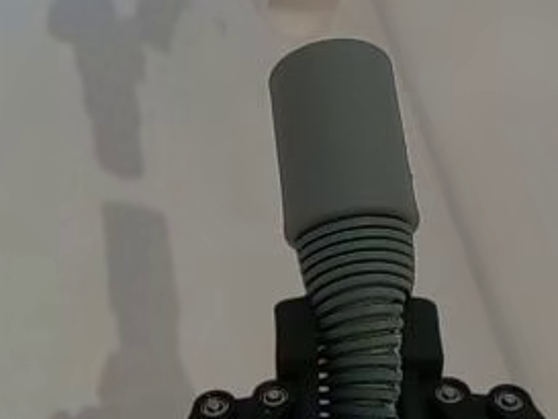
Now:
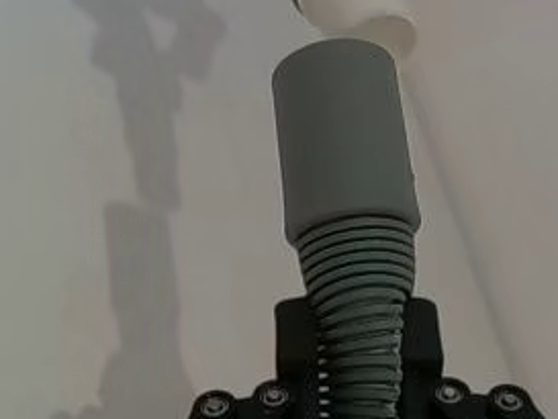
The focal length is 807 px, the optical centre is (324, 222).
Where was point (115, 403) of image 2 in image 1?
[114, 404]
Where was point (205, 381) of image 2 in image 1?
[204, 381]
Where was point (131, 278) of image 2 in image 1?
[130, 279]
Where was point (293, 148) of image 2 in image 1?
[291, 146]
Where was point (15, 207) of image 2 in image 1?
[13, 208]
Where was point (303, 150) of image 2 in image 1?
[302, 148]
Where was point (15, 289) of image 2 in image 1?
[13, 289]
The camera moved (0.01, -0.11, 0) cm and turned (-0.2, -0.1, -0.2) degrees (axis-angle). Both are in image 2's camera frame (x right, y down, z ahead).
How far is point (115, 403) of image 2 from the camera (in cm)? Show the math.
In image 1: (114, 404)
Lens distortion: small
Corrected for the turn = (114, 404) rotated by (0.2, 0.1, 0.2) degrees = (115, 400)
Shift in y = 400 - 403 = -3 px, too small to triangulate
Depth ≈ 23.7 cm
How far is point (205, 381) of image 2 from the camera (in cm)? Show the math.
In image 1: (204, 381)
Lens distortion: small
Corrected for the turn = (204, 381) rotated by (0.2, 0.1, 0.2) degrees = (205, 378)
Shift in y = 378 - 381 = -3 px, too small to triangulate
Depth ≈ 26.8 cm
